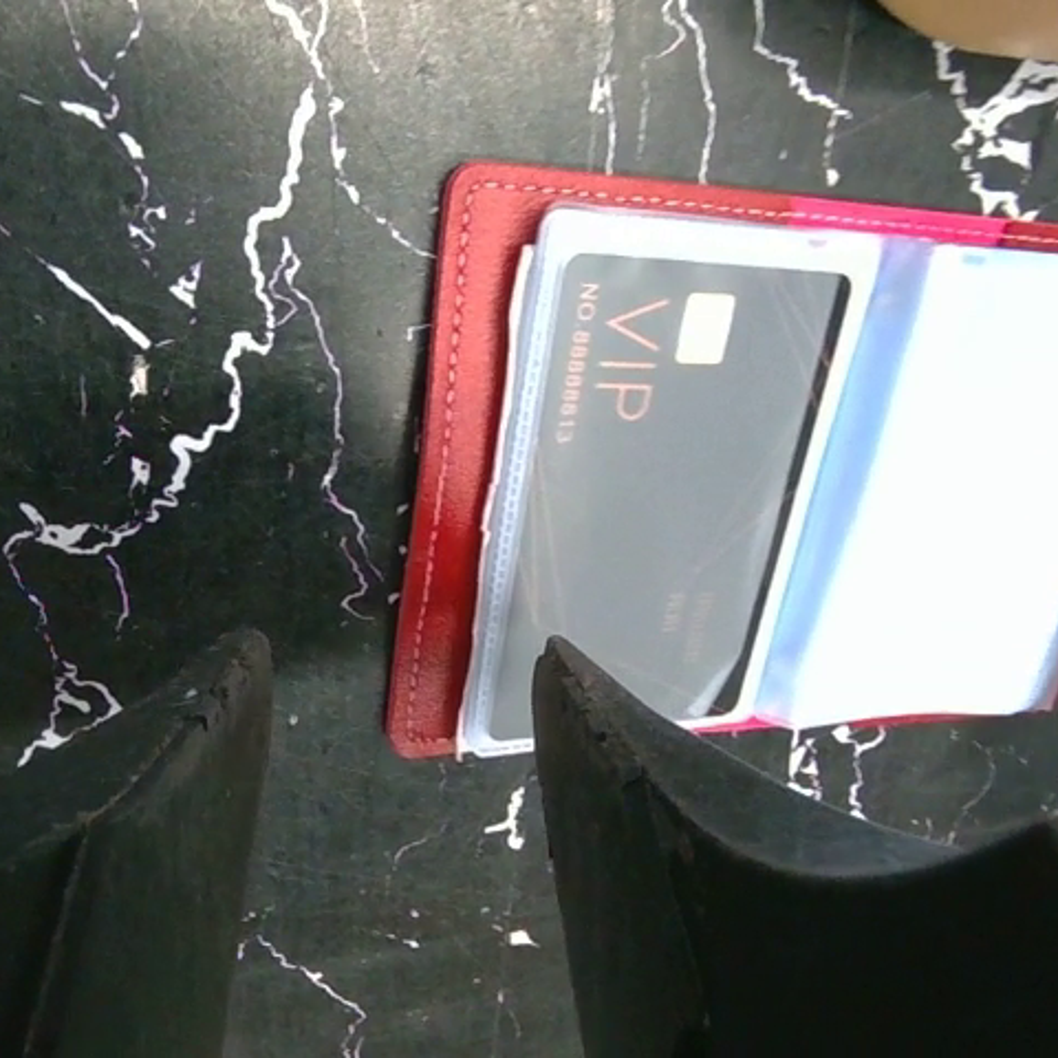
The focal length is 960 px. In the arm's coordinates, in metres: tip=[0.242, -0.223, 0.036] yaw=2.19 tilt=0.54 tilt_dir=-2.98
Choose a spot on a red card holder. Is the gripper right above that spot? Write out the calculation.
Red card holder: pixel (497, 197)
Where the gripper would land: (369, 597)
Offset right in the picture ~ 0.019 m
Offset up in the picture ~ 0.066 m
Picture right, in the arm's axes = (cos(yaw), sin(yaw)) = (cos(2.19), sin(2.19)) = (-0.580, 0.814)
Picture up, in the arm's axes = (-sin(yaw), cos(yaw)) = (-0.814, -0.580)
Move = offset right * picture right + offset up * picture up = 0.019 * (-0.580, 0.814) + 0.066 * (-0.814, -0.580) = (-0.065, -0.023) m
New position = tip + move = (0.242, -0.223) + (-0.065, -0.023) = (0.177, -0.246) m
Length of the move = sqrt((-0.065)**2 + (-0.023)**2) = 0.069 m
Lined up (within 0.02 m)? 0.069 >= 0.02, so no
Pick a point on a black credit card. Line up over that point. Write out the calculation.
Black credit card: pixel (693, 342)
Where the gripper would land: (369, 597)
Offset right in the picture ~ 0.050 m
Offset up in the picture ~ 0.044 m
Picture right, in the arm's axes = (cos(yaw), sin(yaw)) = (cos(2.19), sin(2.19)) = (-0.580, 0.814)
Picture up, in the arm's axes = (-sin(yaw), cos(yaw)) = (-0.814, -0.580)
Move = offset right * picture right + offset up * picture up = 0.050 * (-0.580, 0.814) + 0.044 * (-0.814, -0.580) = (-0.065, 0.015) m
New position = tip + move = (0.242, -0.223) + (-0.065, 0.015) = (0.177, -0.208) m
Length of the move = sqrt((-0.065)**2 + 0.015**2) = 0.067 m
Lined up before moving (within 0.02 m)? 0.067 >= 0.02, so no
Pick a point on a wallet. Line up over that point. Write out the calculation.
Wallet: pixel (840, 441)
Where the gripper would land: (369, 597)
Offset right in the picture ~ 0.082 m
Offset up in the picture ~ 0.026 m
Picture right, in the arm's axes = (cos(yaw), sin(yaw)) = (cos(2.19), sin(2.19)) = (-0.580, 0.814)
Picture up, in the arm's axes = (-sin(yaw), cos(yaw)) = (-0.814, -0.580)
Move = offset right * picture right + offset up * picture up = 0.082 * (-0.580, 0.814) + 0.026 * (-0.814, -0.580) = (-0.069, 0.052) m
New position = tip + move = (0.242, -0.223) + (-0.069, 0.052) = (0.173, -0.171) m
Length of the move = sqrt((-0.069)**2 + 0.052**2) = 0.086 m
Lined up before moving (within 0.02 m)? 0.086 >= 0.02, so no
